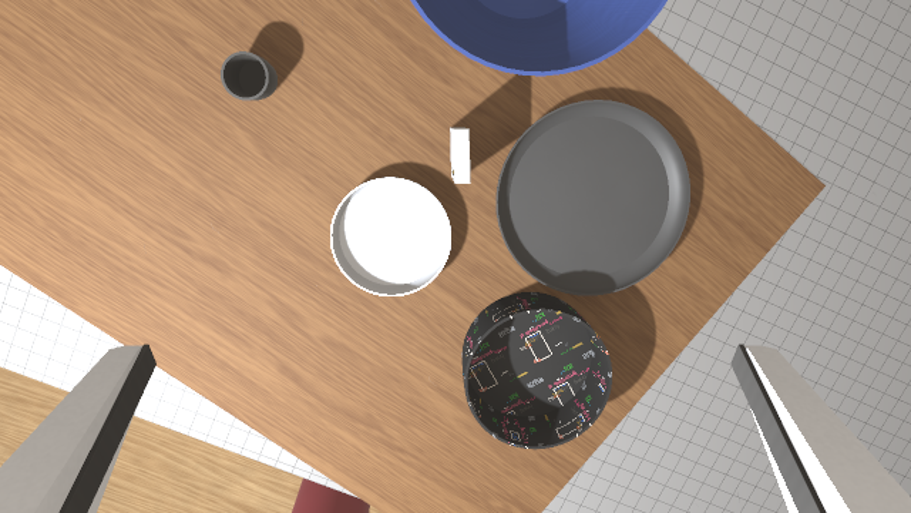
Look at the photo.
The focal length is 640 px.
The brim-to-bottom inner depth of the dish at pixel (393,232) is 15 millimeters.
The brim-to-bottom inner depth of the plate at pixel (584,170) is 13 millimeters.
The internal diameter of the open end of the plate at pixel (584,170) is 149 millimeters.
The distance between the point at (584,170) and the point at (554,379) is 175 millimeters.
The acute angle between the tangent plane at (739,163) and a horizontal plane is 0°.
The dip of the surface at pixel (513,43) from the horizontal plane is 58°.
